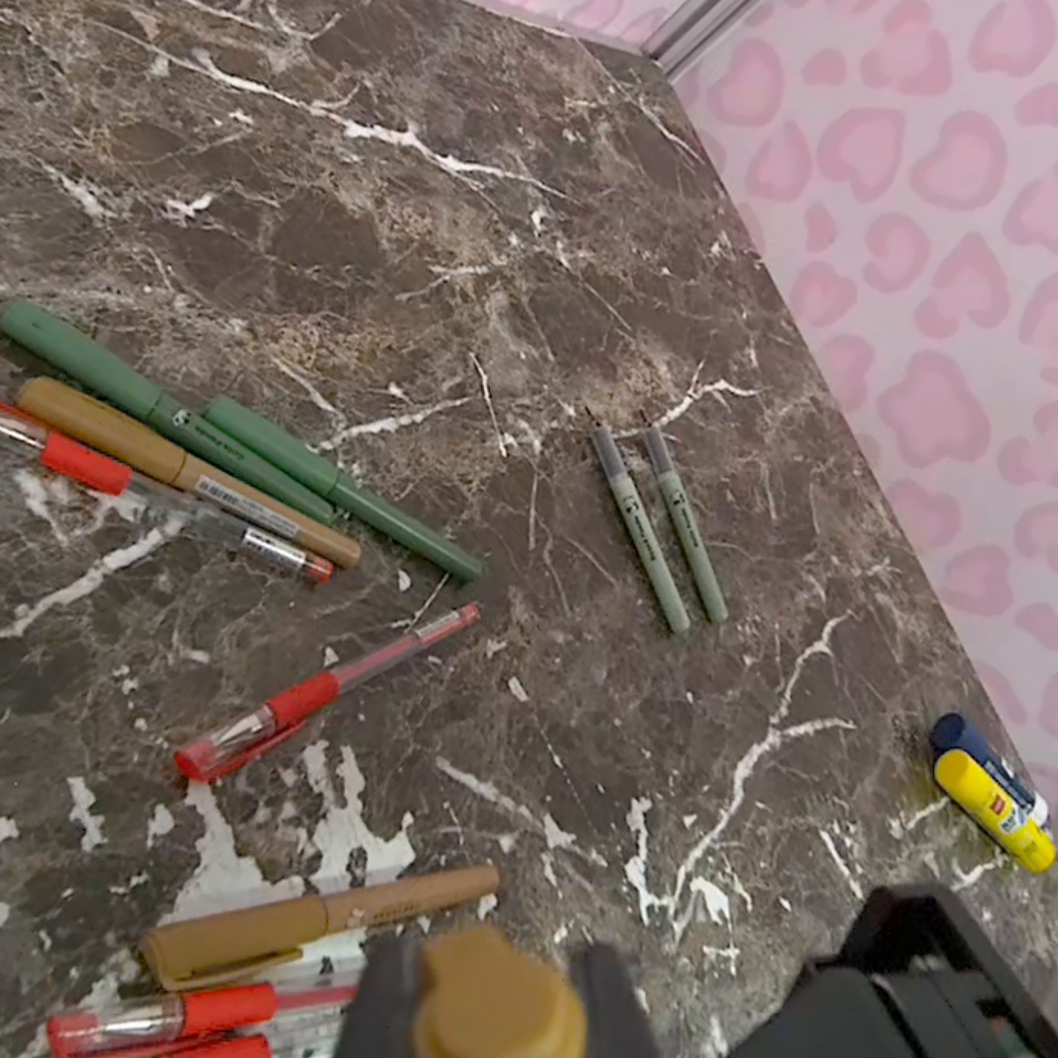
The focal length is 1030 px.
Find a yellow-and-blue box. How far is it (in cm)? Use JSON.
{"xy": [988, 811], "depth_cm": 65.3}
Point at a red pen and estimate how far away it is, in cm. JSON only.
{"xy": [327, 690], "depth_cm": 36.6}
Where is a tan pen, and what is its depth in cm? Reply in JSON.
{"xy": [304, 919], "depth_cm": 32.3}
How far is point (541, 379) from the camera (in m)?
0.562
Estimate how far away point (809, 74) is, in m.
0.871
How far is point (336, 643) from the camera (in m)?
0.392
